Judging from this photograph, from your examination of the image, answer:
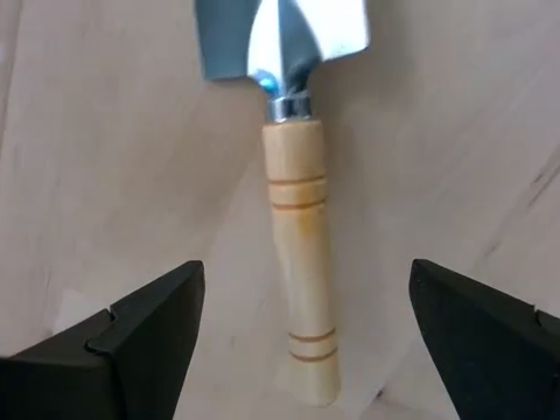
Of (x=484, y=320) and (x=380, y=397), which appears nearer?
(x=484, y=320)

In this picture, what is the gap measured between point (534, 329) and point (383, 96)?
7.7cm

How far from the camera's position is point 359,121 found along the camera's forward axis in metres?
0.120

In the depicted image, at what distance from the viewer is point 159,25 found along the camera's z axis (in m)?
0.108

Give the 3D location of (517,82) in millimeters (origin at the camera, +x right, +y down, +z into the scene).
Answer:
(72, -39, 116)

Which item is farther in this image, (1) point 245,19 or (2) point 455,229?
(2) point 455,229

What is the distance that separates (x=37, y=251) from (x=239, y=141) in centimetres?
8.4

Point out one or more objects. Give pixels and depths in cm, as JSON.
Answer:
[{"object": "wooden handle", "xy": [295, 233], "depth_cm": 11.4}]

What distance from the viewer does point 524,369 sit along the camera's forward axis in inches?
2.49

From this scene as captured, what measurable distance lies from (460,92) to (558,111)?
1.29 inches

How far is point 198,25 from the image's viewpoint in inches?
4.12

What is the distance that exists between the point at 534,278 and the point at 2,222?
19.5 cm

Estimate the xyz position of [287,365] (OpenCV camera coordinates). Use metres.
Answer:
(0.003, 0.065, 0.155)

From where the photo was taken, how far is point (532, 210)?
13.2 cm

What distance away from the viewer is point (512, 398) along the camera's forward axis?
0.066m

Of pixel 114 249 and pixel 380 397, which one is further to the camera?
pixel 380 397

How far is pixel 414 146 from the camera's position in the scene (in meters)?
0.123

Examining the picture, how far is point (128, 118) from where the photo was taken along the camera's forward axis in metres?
0.117
